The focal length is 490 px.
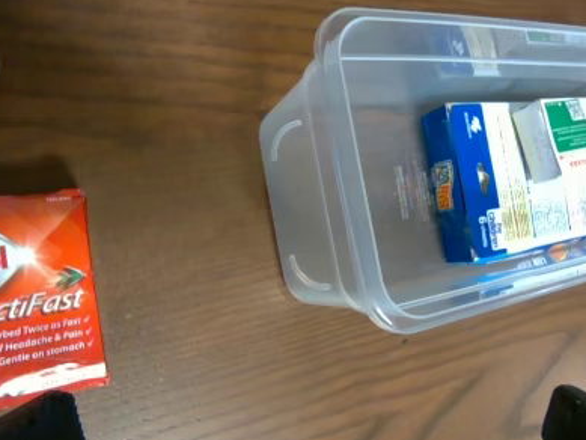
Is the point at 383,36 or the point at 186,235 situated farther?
the point at 186,235

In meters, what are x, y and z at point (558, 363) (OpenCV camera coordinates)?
(0.202, 0.109, 0.362)

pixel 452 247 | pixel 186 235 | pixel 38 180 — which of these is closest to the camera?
pixel 38 180

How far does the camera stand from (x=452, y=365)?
1.042 feet

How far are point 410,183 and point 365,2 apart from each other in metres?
0.12

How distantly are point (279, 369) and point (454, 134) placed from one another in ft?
0.58

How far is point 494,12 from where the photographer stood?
0.39 metres

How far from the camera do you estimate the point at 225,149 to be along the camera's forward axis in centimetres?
27.2

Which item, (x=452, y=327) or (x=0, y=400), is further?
(x=452, y=327)

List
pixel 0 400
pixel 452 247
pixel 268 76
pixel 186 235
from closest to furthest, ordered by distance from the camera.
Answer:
1. pixel 0 400
2. pixel 186 235
3. pixel 268 76
4. pixel 452 247

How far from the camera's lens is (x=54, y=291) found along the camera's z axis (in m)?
0.20

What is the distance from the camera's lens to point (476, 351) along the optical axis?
32.9cm

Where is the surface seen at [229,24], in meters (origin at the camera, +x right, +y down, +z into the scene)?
(-0.036, -0.111, 0.285)

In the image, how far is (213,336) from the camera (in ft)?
0.83

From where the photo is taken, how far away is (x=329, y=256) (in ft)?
0.71

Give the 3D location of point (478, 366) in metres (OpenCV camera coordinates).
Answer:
(0.127, 0.100, 0.327)

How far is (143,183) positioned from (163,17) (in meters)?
0.09

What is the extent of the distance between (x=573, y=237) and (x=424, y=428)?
0.562 feet

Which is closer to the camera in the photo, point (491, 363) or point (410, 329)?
point (410, 329)

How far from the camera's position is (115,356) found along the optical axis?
23.0 centimetres

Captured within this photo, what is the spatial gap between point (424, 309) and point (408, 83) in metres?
0.14

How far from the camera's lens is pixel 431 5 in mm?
358

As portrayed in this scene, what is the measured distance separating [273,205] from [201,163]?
0.04m
